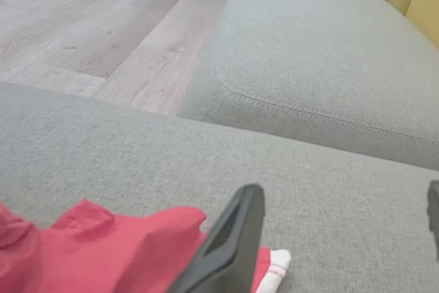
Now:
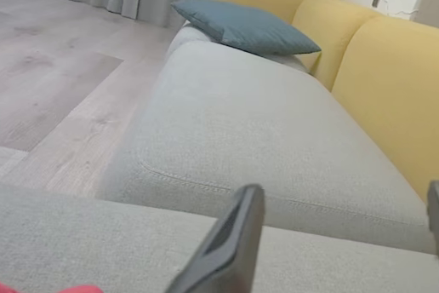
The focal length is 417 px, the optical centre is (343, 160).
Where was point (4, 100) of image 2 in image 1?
[80, 28]
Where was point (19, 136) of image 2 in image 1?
[96, 63]
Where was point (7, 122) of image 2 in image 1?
[84, 49]
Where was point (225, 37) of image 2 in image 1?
out of view
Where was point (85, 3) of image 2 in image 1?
out of view
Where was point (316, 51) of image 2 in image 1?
out of view
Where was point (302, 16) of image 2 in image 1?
out of view
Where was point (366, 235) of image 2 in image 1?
out of view
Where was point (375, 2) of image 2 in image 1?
out of view
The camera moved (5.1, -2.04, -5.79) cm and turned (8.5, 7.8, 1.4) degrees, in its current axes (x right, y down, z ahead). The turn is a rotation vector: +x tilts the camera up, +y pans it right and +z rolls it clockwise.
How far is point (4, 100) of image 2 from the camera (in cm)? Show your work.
Same point in image 1: (80, 28)
Lens distortion: too large to triangulate
Estimated depth ≈ 129.2 cm
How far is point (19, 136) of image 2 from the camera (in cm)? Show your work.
Same point in image 1: (96, 63)
Lens distortion: too large to triangulate
Estimated depth ≈ 113.3 cm
